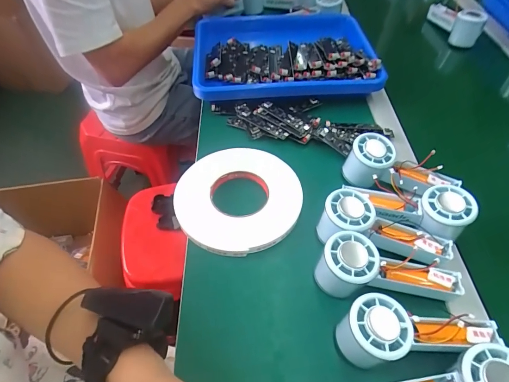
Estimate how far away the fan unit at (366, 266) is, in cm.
36.3
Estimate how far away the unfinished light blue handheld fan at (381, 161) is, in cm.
44.0
